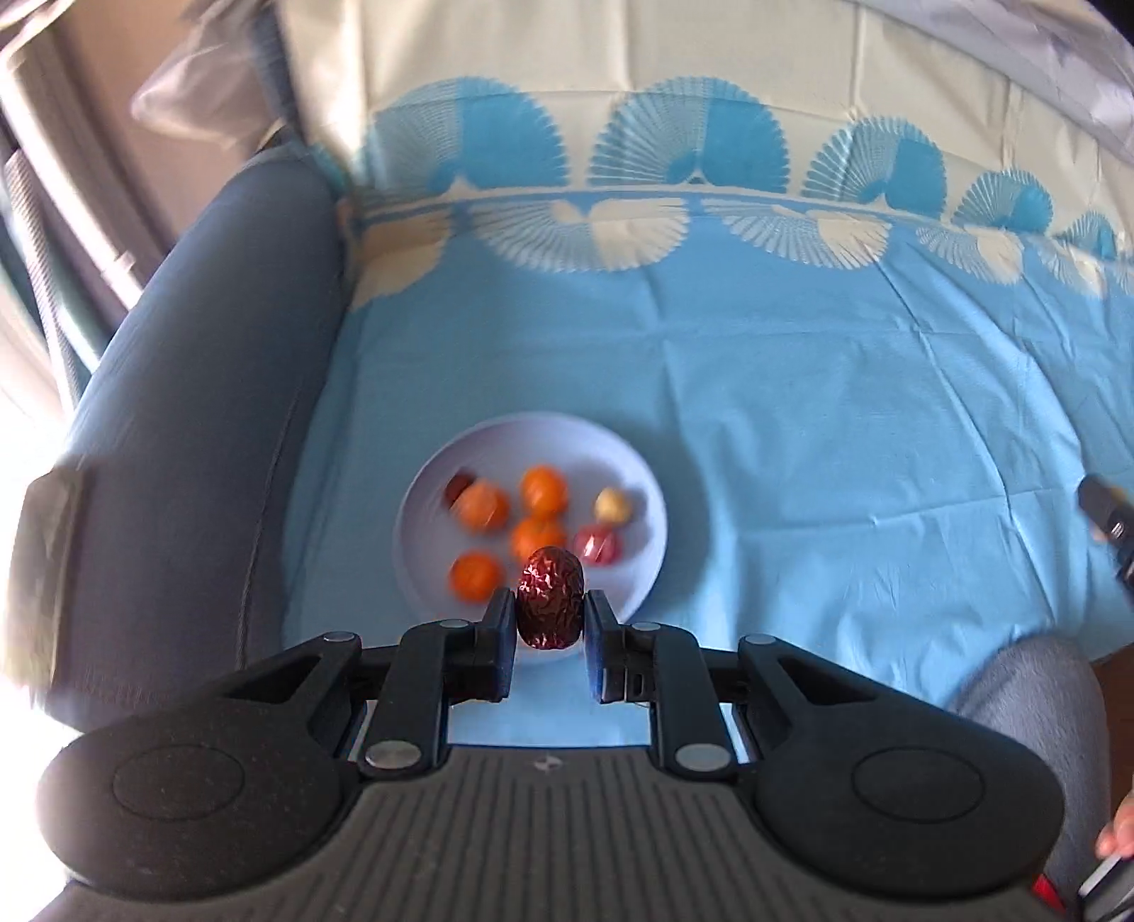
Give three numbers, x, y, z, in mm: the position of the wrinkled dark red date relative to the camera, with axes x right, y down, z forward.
(0, 33, 138)

